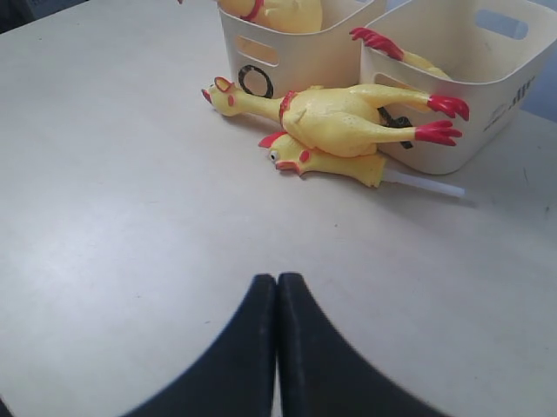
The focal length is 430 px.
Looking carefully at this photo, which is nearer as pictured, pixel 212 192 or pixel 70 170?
pixel 212 192

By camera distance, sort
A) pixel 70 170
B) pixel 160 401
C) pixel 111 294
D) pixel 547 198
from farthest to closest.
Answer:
pixel 70 170 > pixel 547 198 > pixel 111 294 > pixel 160 401

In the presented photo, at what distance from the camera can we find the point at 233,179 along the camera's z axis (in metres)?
0.551

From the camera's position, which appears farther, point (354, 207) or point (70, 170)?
point (70, 170)

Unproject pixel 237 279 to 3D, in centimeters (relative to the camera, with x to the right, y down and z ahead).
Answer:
(-4.2, 9.4, 44.8)

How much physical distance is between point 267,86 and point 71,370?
1.331ft

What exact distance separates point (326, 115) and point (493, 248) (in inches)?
9.17

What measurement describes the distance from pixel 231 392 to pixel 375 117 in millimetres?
458

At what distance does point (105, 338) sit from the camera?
0.408 metres

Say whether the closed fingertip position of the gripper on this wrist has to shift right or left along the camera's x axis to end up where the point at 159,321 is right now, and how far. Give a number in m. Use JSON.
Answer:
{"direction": "left", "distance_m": 0.113}

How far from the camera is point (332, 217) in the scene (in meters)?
0.503

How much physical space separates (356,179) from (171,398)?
497mm

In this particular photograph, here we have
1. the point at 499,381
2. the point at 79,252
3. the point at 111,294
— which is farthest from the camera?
the point at 79,252

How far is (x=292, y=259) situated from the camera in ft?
1.521

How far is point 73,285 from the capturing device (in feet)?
1.472

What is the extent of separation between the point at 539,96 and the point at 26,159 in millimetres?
805

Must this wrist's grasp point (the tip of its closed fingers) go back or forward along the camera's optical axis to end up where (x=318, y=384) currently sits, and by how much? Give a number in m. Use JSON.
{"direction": "back", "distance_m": 0.054}

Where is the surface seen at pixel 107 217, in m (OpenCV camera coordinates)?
(-0.202, 0.033, 0.513)

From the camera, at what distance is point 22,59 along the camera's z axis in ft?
2.555

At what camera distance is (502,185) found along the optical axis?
53.2cm

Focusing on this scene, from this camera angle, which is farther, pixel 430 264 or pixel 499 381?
pixel 430 264

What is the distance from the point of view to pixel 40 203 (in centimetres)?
53.1

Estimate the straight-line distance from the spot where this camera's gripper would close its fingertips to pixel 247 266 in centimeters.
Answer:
34.4

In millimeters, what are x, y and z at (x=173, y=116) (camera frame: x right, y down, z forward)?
(-156, -111, 649)

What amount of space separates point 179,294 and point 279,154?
8.25 inches

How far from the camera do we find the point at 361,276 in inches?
17.60

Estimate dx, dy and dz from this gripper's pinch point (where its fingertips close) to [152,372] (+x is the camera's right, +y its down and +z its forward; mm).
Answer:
(-110, 131, 265)
